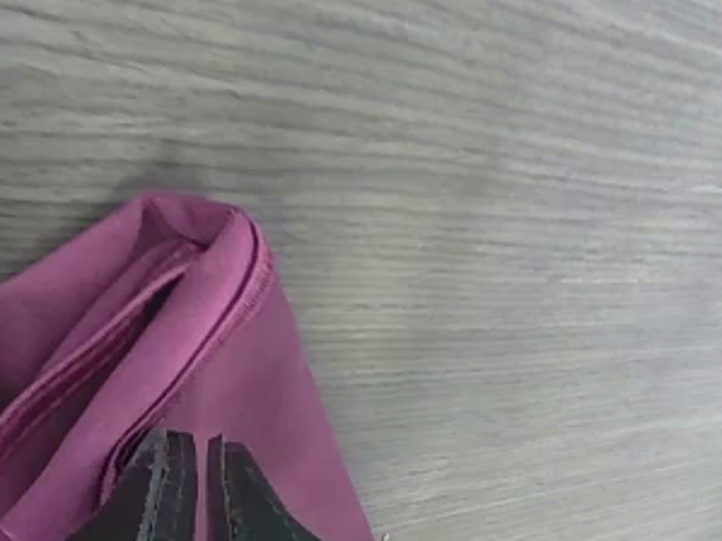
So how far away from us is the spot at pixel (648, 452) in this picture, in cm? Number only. 34.6
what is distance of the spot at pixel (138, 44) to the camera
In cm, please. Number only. 14.8
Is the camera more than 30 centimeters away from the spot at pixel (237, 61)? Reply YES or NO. NO
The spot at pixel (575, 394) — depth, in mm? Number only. 293
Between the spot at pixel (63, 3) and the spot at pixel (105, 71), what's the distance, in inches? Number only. 0.5
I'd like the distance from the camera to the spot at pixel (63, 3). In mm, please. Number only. 137
